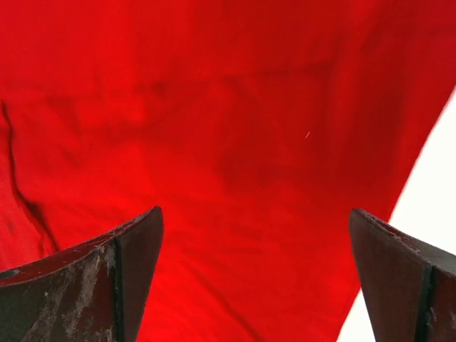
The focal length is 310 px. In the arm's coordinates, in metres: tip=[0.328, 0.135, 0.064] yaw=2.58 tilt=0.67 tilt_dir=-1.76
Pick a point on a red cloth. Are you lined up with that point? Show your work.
Red cloth: at (241, 112)
Going straight down, the gripper lands at: (279, 185)
Gap right in the image ≈ -0.024 m
Gap up in the image ≈ 0.045 m
Image right, in the arm's axes = (cos(yaw), sin(yaw)) = (cos(2.58), sin(2.58)) = (-0.846, 0.533)
Image up, in the arm's axes = (-sin(yaw), cos(yaw)) = (-0.533, -0.846)
Move = gap right × image right + gap up × image up = -0.024 × (-0.846, 0.533) + 0.045 × (-0.533, -0.846) = (-0.004, -0.051) m
Target = tip + move = (0.328, 0.135) + (-0.004, -0.051) = (0.324, 0.084) m
Distance to move = √((-0.004)² + (-0.051)²) = 0.051 m
Lined up (within 0.02 m)? 0.051 ≥ 0.02, so no
